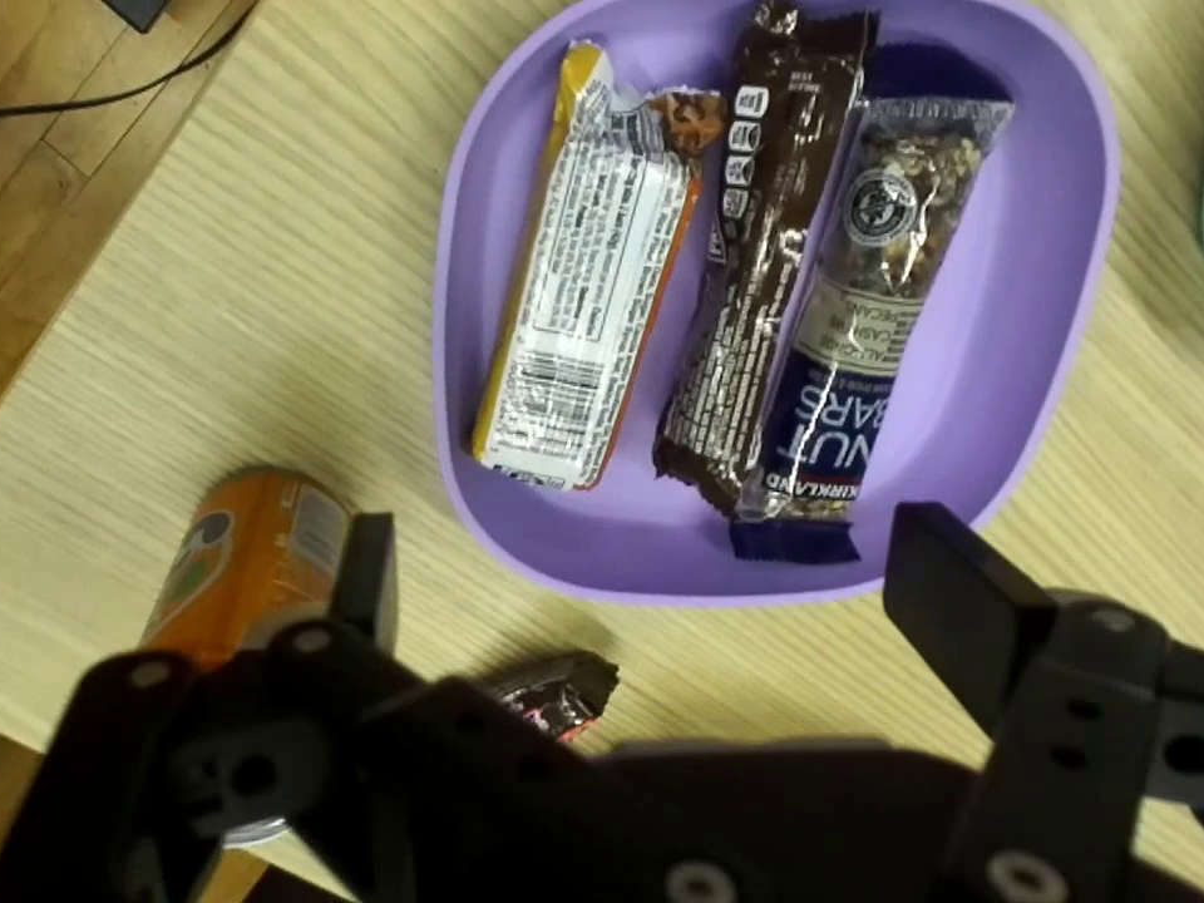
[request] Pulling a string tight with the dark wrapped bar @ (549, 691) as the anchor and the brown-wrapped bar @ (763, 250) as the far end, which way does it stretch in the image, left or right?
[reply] Right
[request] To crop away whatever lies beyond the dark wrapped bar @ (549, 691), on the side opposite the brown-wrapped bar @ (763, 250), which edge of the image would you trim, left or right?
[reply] Left
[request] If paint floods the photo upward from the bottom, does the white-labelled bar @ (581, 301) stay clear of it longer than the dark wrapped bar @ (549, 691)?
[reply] Yes
